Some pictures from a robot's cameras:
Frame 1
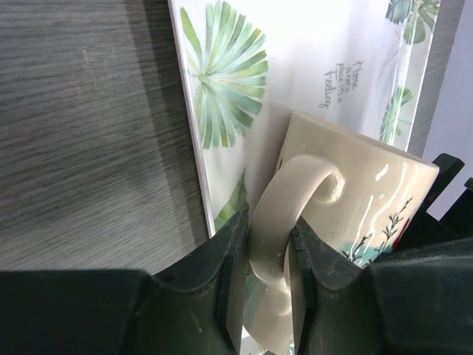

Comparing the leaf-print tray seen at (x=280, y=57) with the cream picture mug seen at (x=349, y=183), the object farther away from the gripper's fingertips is the leaf-print tray.
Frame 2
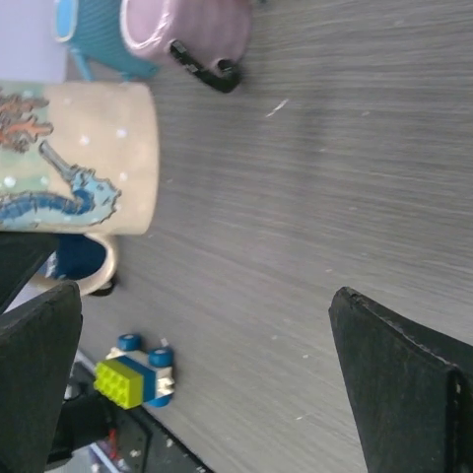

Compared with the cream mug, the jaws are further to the right in the image.
